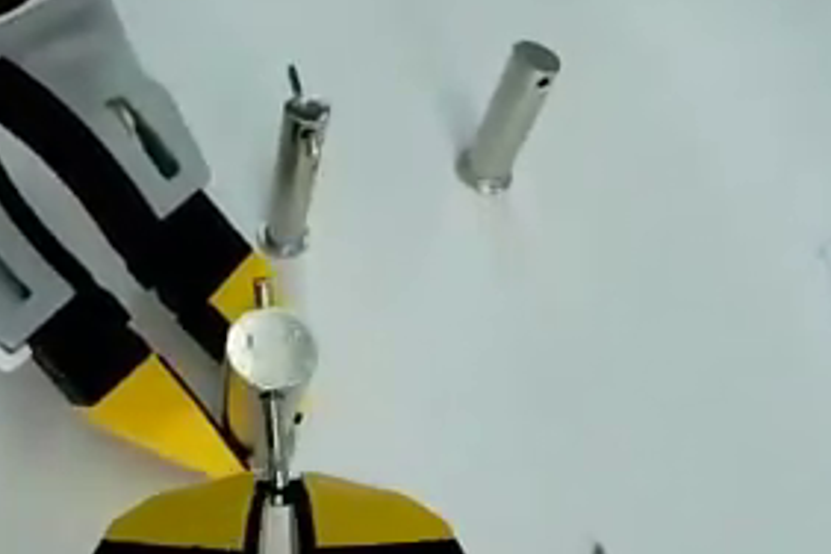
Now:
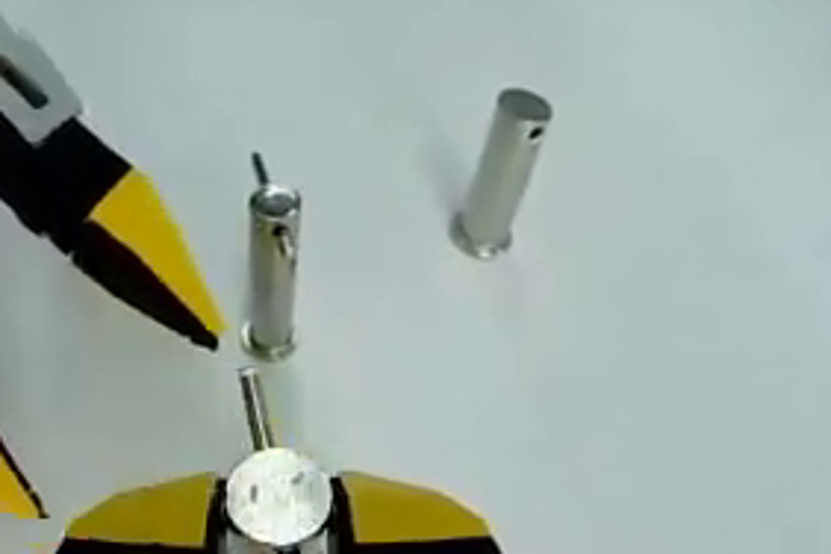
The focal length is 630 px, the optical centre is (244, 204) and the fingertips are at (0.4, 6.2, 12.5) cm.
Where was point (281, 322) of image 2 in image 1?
[296, 220]
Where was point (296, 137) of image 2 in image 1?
[323, 61]
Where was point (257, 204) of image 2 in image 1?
[292, 109]
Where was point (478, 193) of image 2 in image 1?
[486, 132]
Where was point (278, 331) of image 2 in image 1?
[292, 228]
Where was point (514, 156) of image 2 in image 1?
[521, 101]
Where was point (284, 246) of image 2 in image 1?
[310, 147]
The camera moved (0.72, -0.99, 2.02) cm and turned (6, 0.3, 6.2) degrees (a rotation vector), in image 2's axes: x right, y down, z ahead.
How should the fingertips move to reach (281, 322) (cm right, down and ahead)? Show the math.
Match in image 1: (296, 220)
Lens distortion: small
With the camera's turn undone = (296, 220) rotated by (-6, -0.3, -6.2) degrees = (298, 281)
Shift in y = 281 - 322 = -41 px
Pixels from centre = 281 - 204 = 77 px
Depth = (focal length * move down - pixels from centre * move ahead) / shift = (630 * (-0.99) - 77 * 2.02) / (-41) = (-623.7 - 155.54) / (-41) = -779.24 / (-41) = 19.0 cm
Right of the camera = (x - centre x) * depth / focal length = (281 - 244) * 19.0 / 630 = 1.1 cm
Down from the camera = (y - centre y) * depth / focal length = (322 - 204) * 19.0 / 630 = 3.6 cm
Offset = (right, down, depth) - fingertips = (1.1, 3.6, 19.0) - (0.4, 6.2, 12.5) = (0.7, -2.6, 6.5) cm
Would the fingertips close on that exact spot? no
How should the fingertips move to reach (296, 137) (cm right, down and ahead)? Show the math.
Match in image 1: (323, 61)
Lens distortion: too large to triangulate
Estimated depth: about 28.5 cm
Right of the camera = (x - centre x) * depth / focal length = (296 - 244) * 28.5 / 630 = 2.4 cm
Down from the camera = (y - centre y) * depth / focal length = (137 - 204) * 28.5 / 630 = -3.0 cm
Offset = (right, down, depth) - fingertips = (2.4, -3.0, 28.5) - (0.4, 6.2, 12.5) = (2.0, -9.2, 16.0) cm
Would the fingertips close on that exact spot? no
